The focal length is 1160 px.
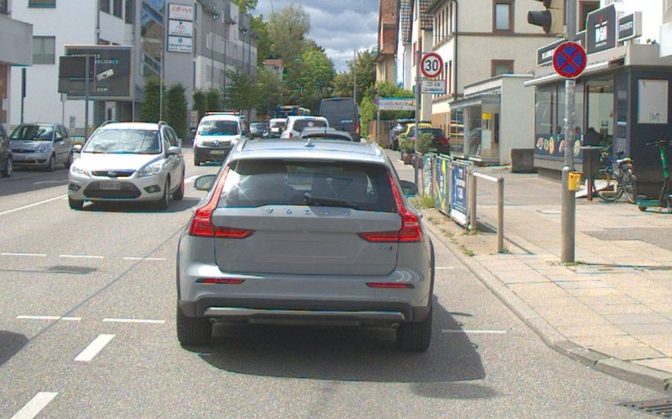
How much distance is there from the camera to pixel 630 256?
13.9 m

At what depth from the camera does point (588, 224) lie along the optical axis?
18.5 meters

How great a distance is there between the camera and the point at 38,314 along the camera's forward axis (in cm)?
966

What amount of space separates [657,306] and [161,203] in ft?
42.0

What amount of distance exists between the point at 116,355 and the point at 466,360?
244 cm

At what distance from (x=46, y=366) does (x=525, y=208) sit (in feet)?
51.4

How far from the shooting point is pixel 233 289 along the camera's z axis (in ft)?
24.6

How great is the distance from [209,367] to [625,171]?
17463 mm

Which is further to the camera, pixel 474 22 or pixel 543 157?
pixel 474 22

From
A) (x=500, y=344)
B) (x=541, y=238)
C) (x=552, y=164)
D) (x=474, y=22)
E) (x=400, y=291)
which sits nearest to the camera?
(x=400, y=291)

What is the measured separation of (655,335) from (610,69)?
705 inches

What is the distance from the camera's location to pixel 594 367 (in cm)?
810

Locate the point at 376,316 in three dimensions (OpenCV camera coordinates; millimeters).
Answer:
(266, 661, 7560)

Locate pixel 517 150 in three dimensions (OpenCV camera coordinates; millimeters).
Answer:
(6061, -1893, 38517)

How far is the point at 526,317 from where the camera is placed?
10096mm

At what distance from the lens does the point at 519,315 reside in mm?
10236

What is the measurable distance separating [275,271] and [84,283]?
4.42 m

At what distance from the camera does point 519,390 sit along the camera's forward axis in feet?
24.3

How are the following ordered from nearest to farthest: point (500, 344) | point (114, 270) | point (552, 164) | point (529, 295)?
point (500, 344), point (529, 295), point (114, 270), point (552, 164)

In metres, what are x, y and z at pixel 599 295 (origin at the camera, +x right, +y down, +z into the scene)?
(2.51, 0.78, 11.09)

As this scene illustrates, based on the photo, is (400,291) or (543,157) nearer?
(400,291)

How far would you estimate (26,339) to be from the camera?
8.57 metres
